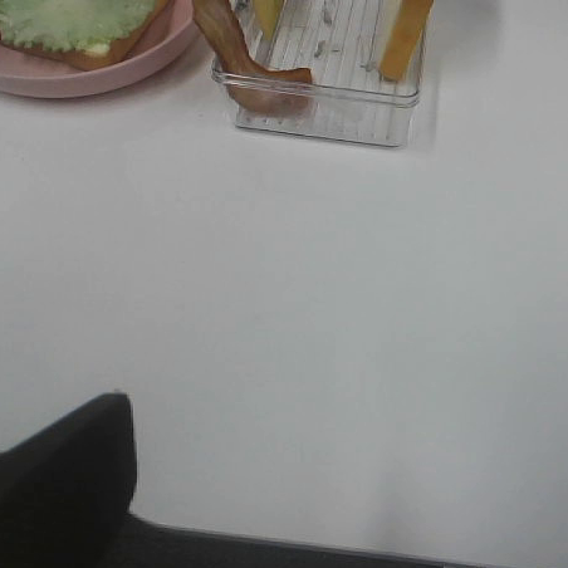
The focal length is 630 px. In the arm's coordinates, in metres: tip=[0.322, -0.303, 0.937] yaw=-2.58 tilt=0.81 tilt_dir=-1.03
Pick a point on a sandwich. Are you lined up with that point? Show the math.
Sandwich: at (89, 34)
Where the gripper would land if lowered vertically: (358, 524)
Gap right in the image: about -0.183 m
Gap up in the image: about 0.310 m
Image right, in the arm's axes = (cos(yaw), sin(yaw)) = (cos(-2.58), sin(-2.58)) = (-0.846, -0.533)
Image up, in the arm's axes = (-sin(yaw), cos(yaw)) = (0.533, -0.846)
Move = gap right * image right + gap up * image up = -0.183 * (-0.846, -0.533) + 0.310 * (0.533, -0.846) = (0.320, -0.165) m
Target = tip + move = (0.322, -0.303) + (0.320, -0.165) = (0.642, -0.468) m
Length of the move = sqrt(0.320^2 + (-0.165)^2) = 0.360 m
Lined up (within 0.02 m)? 0.360 >= 0.02, so no
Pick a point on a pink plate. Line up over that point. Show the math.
Pink plate: at (5, 69)
Where the gripper would land if lowered vertically: (358, 524)
Gap right in the image: about -0.243 m
Gap up in the image: about 0.295 m
Image right, in the arm's axes = (cos(yaw), sin(yaw)) = (cos(-2.58), sin(-2.58)) = (-0.846, -0.533)
Image up, in the arm's axes = (-sin(yaw), cos(yaw)) = (0.533, -0.846)
Move = gap right * image right + gap up * image up = -0.243 * (-0.846, -0.533) + 0.295 * (0.533, -0.846) = (0.363, -0.120) m
Target = tip + move = (0.322, -0.303) + (0.363, -0.120) = (0.685, -0.423) m
Length of the move = sqrt(0.363^2 + (-0.120)^2) = 0.382 m
Lined up before the move (within 0.02 m)? 0.382 >= 0.02, so no
